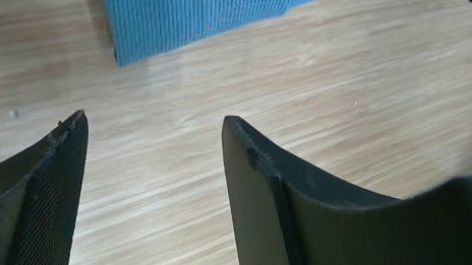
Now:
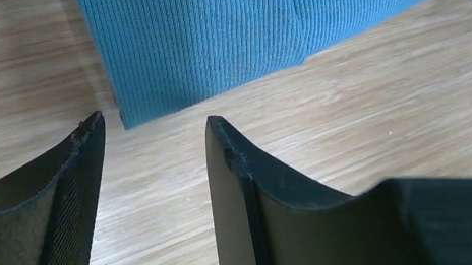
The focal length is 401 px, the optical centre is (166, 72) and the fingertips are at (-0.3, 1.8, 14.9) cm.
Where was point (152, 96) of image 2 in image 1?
[148, 32]
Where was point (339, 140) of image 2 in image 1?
[310, 105]
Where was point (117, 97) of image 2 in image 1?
[114, 33]
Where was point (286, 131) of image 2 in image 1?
[263, 90]
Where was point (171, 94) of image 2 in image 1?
[165, 32]
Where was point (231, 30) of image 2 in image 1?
out of view
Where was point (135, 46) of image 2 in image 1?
out of view
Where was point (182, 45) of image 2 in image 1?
out of view
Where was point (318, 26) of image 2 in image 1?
out of view
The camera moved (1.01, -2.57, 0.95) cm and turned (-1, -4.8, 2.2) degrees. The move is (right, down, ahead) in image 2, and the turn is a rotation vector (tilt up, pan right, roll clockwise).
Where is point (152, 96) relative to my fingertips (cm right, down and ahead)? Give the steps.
In image 1: (148, 32)
Lens distortion: small
Corrected for the turn = (148, 32) rotated by (1, 4.8, -2.2) degrees = (180, 25)
Disparity in y = 25 - 96 = -71 px
Pixels from centre = 25 - 72 = -47 px
Depth = (focal length * move down - pixels from centre * move ahead) / disparity = (401 * (-2.57) - (-47) * 0.95) / (-71) = (-1030.57 - (-44.65)) / (-71) = -985.92 / (-71) = 13.9 cm
Right of the camera = (x - centre x) * depth / focal length = (152 - 166) * 13.9 / 401 = -0.5 cm
Down from the camera = (y - centre y) * depth / focal length = (96 - 72) * 13.9 / 401 = 0.8 cm
From the fingertips = (right, down, depth) - fingertips = (-0.5, 0.8, 13.9) - (-0.3, 1.8, 14.9) = (-0.2, -1.0, -1.0) cm
Between the fingers? maybe
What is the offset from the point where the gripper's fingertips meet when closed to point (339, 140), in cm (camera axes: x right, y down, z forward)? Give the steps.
In image 1: (310, 105)
Lens distortion: small
Corrected for the turn = (310, 105) rotated by (1, 4.8, -2.2) degrees = (350, 93)
Disparity in y = 93 - 140 = -47 px
Pixels from centre = 93 - 72 = 21 px
Depth = (focal length * move down - pixels from centre * move ahead) / disparity = (401 * (-2.57) - 21 * 0.95) / (-47) = (-1030.57 - 19.95) / (-47) = -1050.52 / (-47) = 22.4 cm
Right of the camera = (x - centre x) * depth / focal length = (339 - 166) * 22.4 / 401 = 9.7 cm
Down from the camera = (y - centre y) * depth / focal length = (140 - 72) * 22.4 / 401 = 3.8 cm
From the fingertips = (right, down, depth) - fingertips = (9.7, 3.8, 22.4) - (-0.3, 1.8, 14.9) = (10.0, 2.0, 7.5) cm
Between the fingers? no
